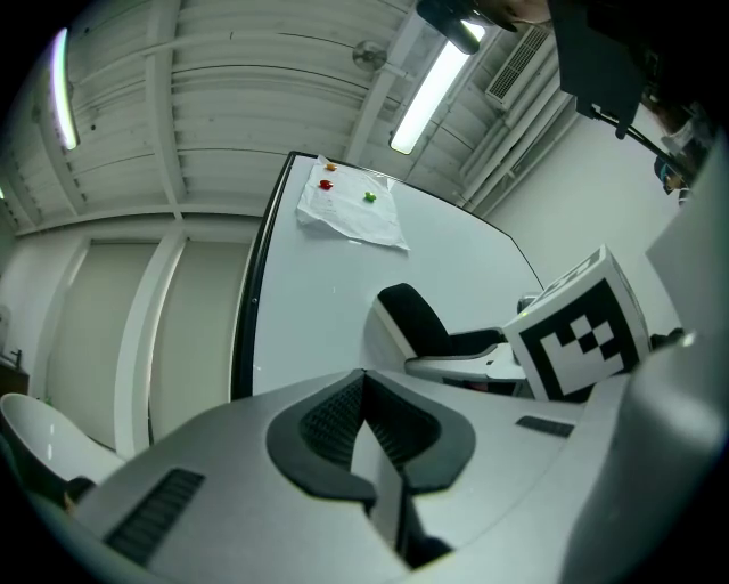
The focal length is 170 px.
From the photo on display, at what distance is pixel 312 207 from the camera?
0.280m

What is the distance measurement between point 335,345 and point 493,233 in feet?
2.888

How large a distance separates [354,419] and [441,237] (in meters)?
0.424

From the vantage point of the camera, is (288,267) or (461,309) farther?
(461,309)

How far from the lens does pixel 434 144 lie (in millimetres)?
1303

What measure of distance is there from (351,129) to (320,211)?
1.501 meters

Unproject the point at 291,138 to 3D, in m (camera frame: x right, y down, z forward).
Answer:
(-0.615, -1.292, 1.121)

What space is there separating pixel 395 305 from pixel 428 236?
10.32 inches

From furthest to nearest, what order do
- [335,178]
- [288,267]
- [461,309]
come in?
[335,178], [461,309], [288,267]

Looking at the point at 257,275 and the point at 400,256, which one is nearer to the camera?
the point at 257,275

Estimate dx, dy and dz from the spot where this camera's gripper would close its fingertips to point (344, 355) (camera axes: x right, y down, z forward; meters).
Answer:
(-0.028, 0.018, 0.069)

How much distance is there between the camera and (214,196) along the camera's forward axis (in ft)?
4.152

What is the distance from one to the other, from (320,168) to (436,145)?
1673mm

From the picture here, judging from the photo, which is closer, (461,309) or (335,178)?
(461,309)

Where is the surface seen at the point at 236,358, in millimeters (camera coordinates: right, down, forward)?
(-122, 66, 137)

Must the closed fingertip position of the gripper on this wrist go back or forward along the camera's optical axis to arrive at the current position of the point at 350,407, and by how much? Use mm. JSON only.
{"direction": "back", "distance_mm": 20}

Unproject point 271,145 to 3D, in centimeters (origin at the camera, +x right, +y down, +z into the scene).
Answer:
(-79.0, -125.0, 112.1)

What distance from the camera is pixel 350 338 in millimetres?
191

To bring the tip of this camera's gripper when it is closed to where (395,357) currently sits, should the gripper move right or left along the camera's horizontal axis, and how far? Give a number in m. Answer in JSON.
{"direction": "right", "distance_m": 0.031}

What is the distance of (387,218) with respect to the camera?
34.7cm

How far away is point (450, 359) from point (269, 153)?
73.26 inches

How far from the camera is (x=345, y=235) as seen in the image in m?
0.273

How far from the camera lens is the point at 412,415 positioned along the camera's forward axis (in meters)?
0.066

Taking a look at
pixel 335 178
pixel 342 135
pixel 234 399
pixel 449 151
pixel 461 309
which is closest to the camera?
pixel 234 399

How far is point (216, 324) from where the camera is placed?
1083 mm

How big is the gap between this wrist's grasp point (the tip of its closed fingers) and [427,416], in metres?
0.054

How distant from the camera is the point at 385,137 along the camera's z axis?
1.245 meters
